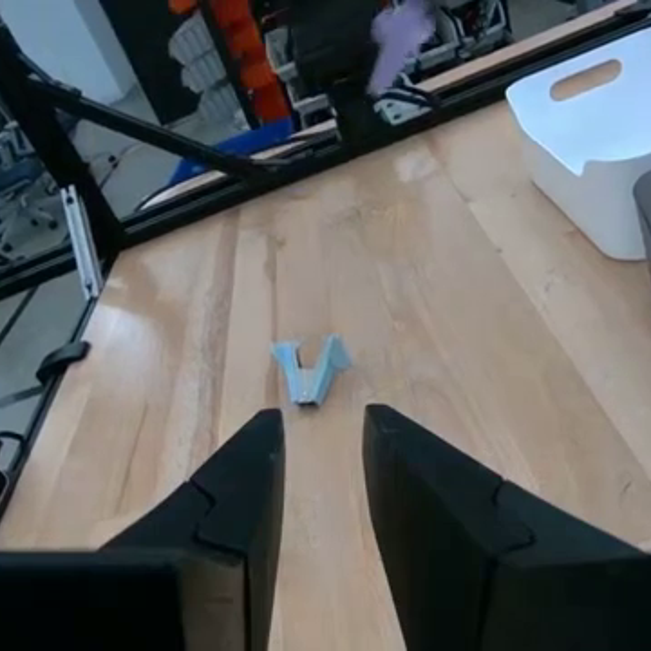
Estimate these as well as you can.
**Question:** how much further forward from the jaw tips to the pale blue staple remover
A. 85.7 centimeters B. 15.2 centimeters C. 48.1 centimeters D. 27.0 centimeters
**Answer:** D

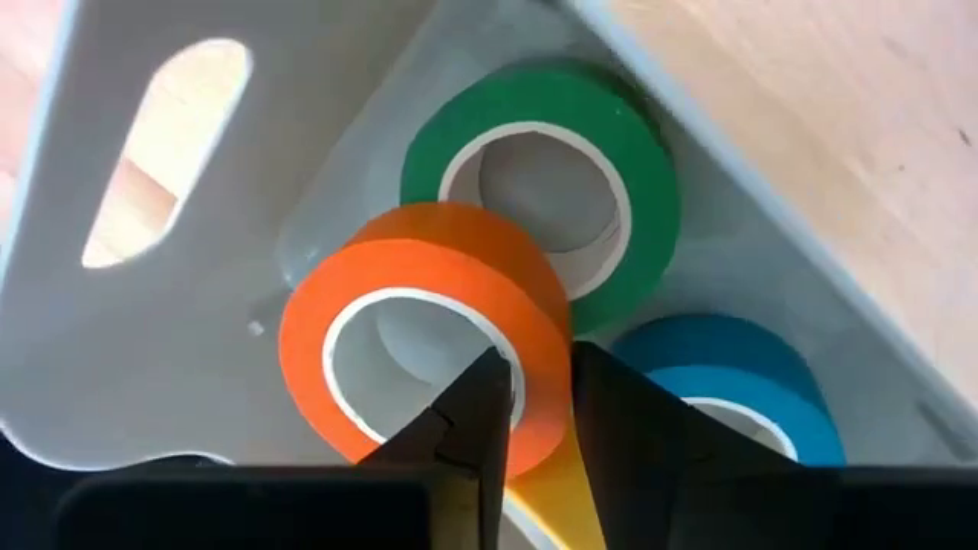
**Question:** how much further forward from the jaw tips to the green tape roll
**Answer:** 1.4 centimeters

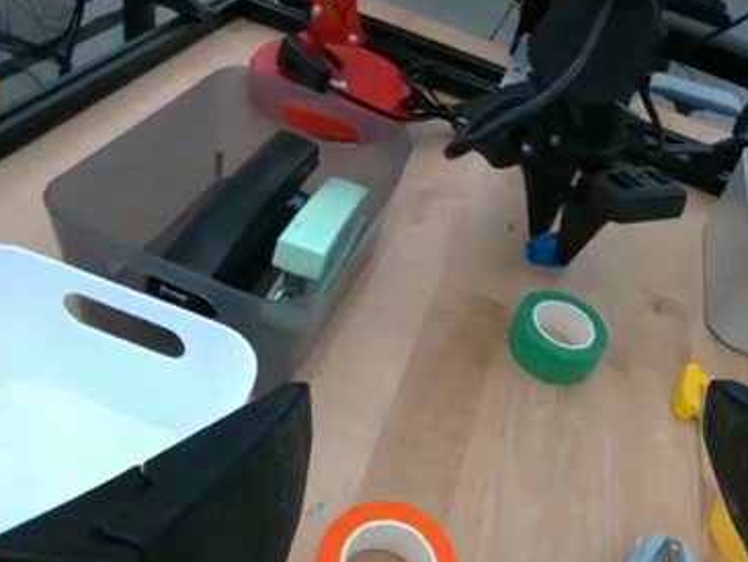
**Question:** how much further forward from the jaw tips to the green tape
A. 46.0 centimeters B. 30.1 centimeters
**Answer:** B

